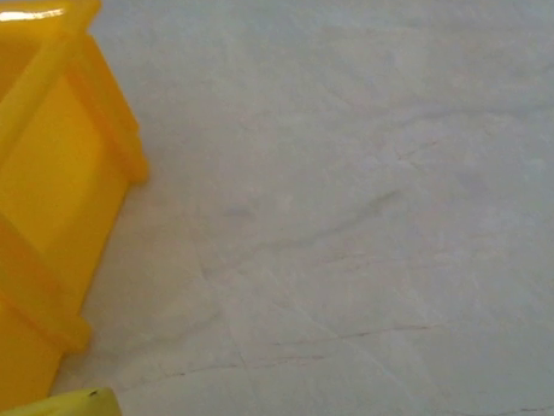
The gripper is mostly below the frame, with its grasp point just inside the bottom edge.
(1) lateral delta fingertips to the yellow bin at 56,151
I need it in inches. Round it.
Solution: 4 in to the left
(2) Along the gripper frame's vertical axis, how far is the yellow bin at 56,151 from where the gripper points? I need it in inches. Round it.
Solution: 1 in up
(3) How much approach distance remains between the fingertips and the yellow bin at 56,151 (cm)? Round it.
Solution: about 10 cm
